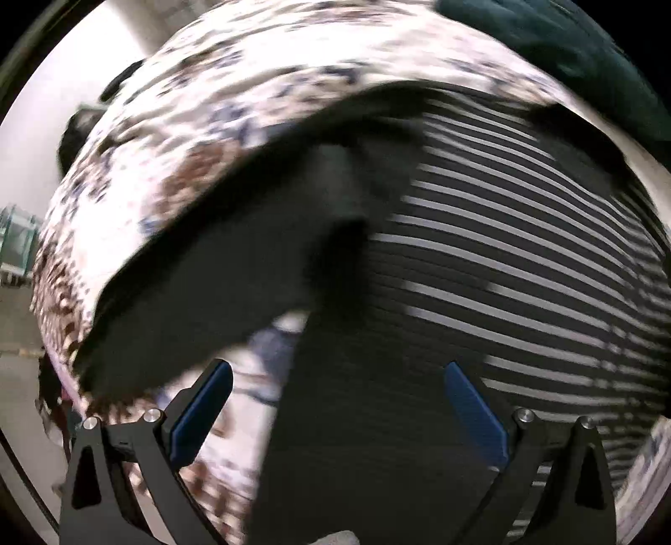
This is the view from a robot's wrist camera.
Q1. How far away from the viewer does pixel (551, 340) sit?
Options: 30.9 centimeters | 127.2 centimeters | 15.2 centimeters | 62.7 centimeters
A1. 15.2 centimeters

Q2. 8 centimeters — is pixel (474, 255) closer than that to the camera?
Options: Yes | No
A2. No

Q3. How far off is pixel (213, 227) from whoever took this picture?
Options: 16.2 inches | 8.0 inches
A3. 8.0 inches

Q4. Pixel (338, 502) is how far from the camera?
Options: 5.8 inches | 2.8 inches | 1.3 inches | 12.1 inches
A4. 5.8 inches

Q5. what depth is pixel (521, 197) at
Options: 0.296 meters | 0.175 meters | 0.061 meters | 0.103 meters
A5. 0.175 meters

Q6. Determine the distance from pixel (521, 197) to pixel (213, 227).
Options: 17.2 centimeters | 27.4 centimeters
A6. 27.4 centimeters

